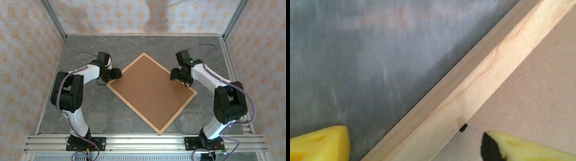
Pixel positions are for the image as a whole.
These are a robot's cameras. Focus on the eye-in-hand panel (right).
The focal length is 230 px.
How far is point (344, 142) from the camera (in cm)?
8.9
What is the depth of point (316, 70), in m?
0.09
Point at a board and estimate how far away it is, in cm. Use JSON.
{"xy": [555, 93], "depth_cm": 13.4}
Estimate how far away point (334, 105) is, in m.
0.09
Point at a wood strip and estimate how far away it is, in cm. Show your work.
Position in the image: (503, 51)
Endpoints: (467, 54), (499, 86)
Apparent size = √((499 − 467)² + (86 − 54)²) = 45 px
Real size ≈ 2.0 cm
Distance from the camera = focal length × real size ÷ apparent size = 230 × 2.0 ÷ 45 = 10.2 cm
